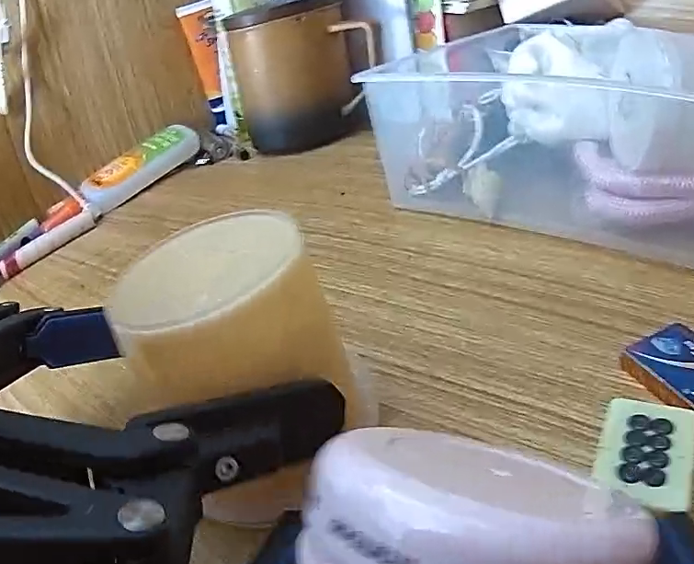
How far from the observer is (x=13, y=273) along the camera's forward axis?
0.387 meters

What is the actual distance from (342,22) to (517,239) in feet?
0.775

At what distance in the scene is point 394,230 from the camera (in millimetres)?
278

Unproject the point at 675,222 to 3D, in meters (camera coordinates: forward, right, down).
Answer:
(0.192, 0.123, -0.027)

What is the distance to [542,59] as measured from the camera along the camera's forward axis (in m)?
0.275

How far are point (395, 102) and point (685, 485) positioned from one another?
0.206 m

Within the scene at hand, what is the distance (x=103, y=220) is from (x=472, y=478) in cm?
41.2

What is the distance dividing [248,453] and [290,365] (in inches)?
1.05

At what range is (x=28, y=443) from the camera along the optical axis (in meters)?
0.087

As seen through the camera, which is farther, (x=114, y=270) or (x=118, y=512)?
(x=114, y=270)

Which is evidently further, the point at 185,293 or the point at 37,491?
the point at 185,293

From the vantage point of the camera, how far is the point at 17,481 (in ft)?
0.252

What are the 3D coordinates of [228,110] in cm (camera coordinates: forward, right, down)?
(52.5, -11.9, -16.5)

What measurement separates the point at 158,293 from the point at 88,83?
0.409 metres

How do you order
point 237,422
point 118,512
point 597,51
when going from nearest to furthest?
point 118,512
point 237,422
point 597,51

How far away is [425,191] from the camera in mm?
278

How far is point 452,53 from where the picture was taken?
311 mm

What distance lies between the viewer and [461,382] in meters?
0.177

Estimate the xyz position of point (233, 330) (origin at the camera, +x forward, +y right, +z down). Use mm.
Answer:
(121, -24, 10)

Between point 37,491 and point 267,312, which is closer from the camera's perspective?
point 37,491

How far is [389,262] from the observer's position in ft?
0.830

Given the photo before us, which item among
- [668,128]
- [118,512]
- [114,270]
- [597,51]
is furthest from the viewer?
[114,270]

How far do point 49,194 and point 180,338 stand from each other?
40.8cm
